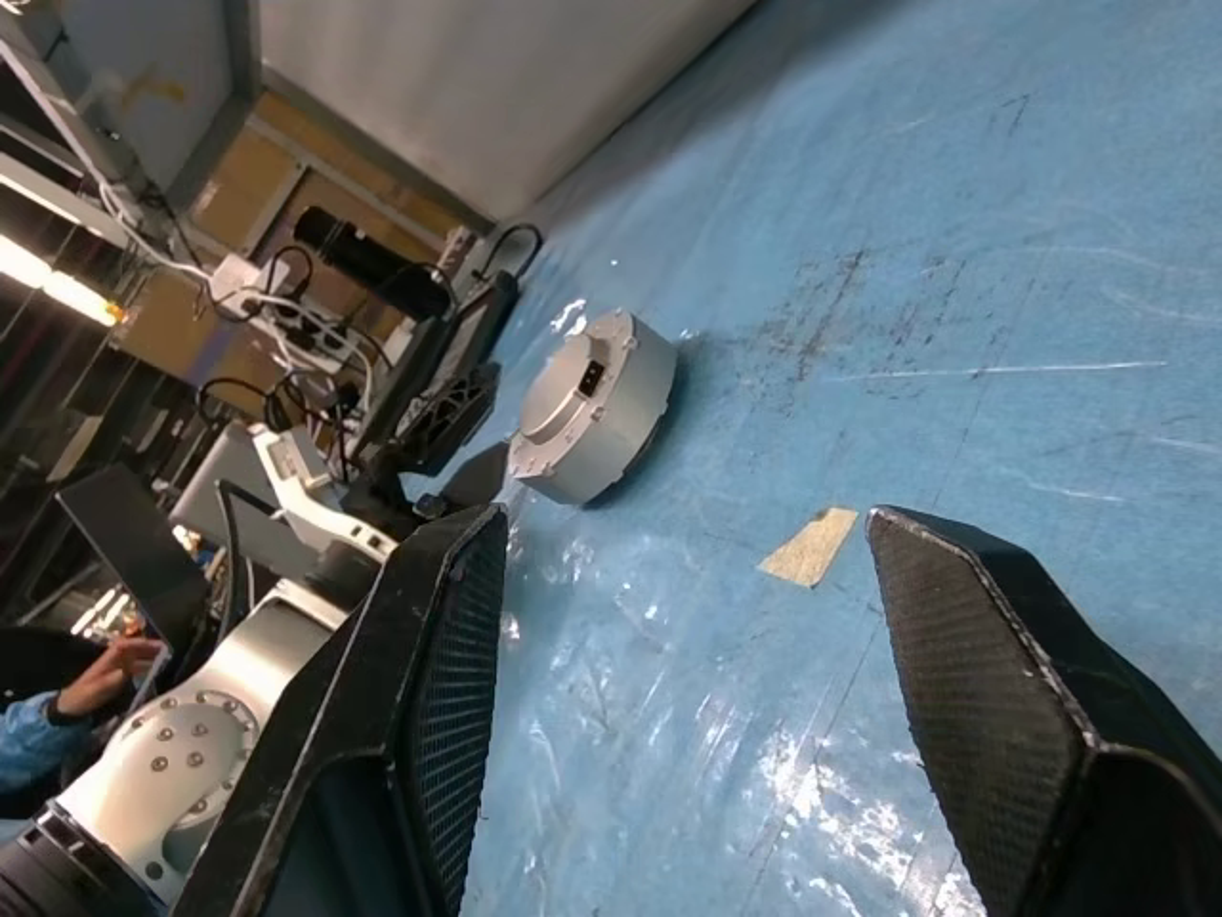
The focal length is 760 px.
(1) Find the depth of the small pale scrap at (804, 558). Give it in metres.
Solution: about 0.215 metres
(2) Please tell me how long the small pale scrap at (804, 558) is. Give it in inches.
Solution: about 1.1 inches
